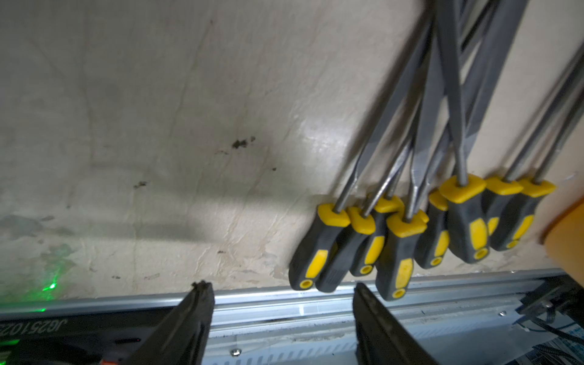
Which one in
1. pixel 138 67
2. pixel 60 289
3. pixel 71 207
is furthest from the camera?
pixel 60 289

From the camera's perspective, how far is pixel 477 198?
98 millimetres

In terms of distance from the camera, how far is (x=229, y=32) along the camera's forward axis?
0.206 feet

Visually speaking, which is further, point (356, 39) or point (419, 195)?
point (419, 195)

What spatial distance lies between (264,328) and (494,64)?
21.4cm

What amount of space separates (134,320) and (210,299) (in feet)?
0.241

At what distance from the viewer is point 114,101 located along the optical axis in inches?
2.64

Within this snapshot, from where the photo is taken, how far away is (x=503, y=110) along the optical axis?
98mm

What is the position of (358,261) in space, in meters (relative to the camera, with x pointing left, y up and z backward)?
(-0.046, -0.049, -0.126)

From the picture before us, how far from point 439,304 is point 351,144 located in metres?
0.236

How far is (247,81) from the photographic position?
0.071 meters

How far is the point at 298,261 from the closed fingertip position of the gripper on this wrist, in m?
0.028

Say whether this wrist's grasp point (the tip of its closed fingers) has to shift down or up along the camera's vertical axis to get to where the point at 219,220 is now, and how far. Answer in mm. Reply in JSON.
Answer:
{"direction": "up", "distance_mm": 30}

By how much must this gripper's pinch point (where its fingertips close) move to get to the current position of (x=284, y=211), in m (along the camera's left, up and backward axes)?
(0.000, 0.034, -0.013)

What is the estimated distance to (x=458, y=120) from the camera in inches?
3.19

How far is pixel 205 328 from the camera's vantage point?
8.5 cm

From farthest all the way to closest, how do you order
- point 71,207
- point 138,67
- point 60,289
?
point 60,289
point 71,207
point 138,67

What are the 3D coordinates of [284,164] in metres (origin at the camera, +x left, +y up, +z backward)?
(0.000, 0.006, -0.092)

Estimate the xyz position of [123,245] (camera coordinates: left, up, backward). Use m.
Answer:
(0.079, -0.031, -0.100)

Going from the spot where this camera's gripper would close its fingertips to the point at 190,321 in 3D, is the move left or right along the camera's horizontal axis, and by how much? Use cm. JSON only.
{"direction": "left", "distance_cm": 3.3}

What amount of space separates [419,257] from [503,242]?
69 mm

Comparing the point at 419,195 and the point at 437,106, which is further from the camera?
the point at 419,195

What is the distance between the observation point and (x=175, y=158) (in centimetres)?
8.1

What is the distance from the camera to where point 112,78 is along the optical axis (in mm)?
64

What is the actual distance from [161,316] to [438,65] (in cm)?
18.7
